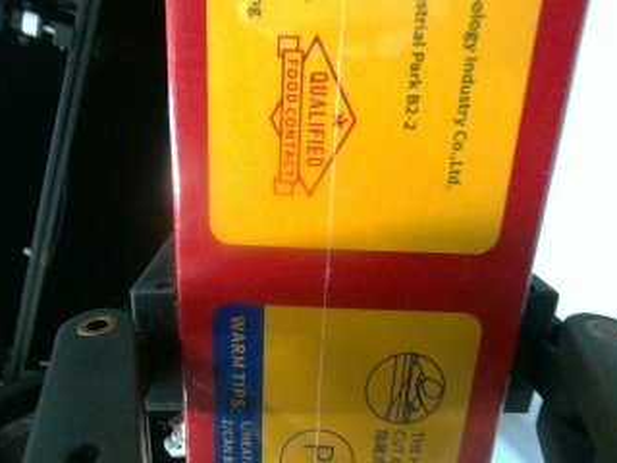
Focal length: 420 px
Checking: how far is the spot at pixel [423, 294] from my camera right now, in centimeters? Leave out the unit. 7.0
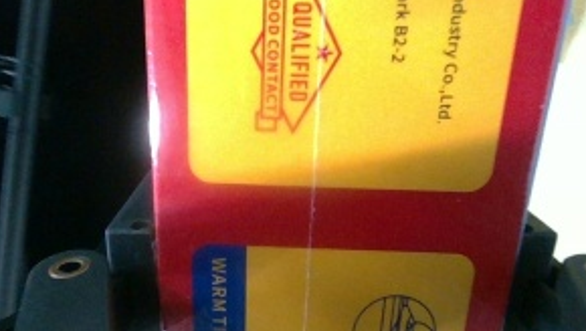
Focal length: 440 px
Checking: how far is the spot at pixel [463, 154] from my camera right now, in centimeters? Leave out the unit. 6.6
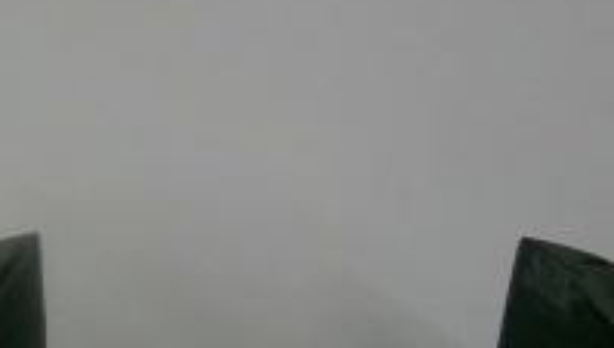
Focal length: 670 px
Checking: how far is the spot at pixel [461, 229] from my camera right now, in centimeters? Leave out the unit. 19.5
